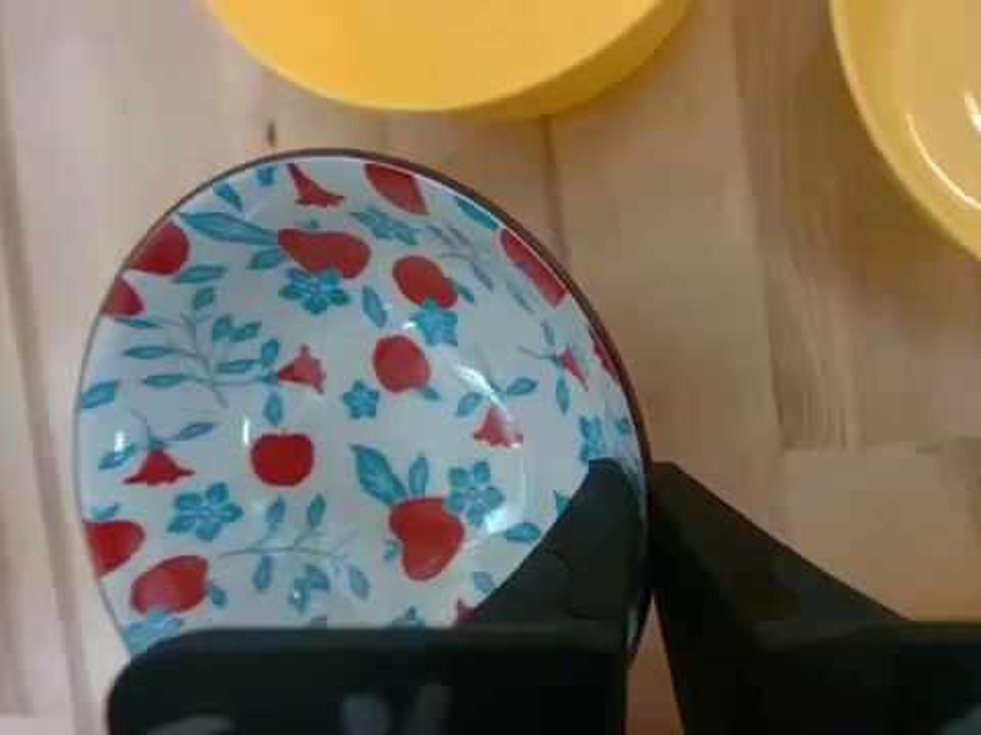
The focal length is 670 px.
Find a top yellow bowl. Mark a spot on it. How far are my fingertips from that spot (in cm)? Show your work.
Where the fingertips would meet: pixel (640, 485), depth ≈ 10.9 cm
Top yellow bowl: pixel (487, 58), depth ≈ 15.9 cm
Forward = object depth − fingertip depth = 15.9 − 10.9 = 5.0 cm
Right of the fingertips ≈ -3.2 cm
Down from the fingertips ≈ -9.4 cm
Total distance = √(forward² + right² + down²) = √(5.0² + (-3.2)² + (-9.4)²) = 11.1 cm
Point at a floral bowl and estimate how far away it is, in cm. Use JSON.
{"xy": [356, 405], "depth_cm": 15.0}
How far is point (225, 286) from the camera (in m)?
0.133
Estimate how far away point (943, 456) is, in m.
0.146
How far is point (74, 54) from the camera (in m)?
0.191
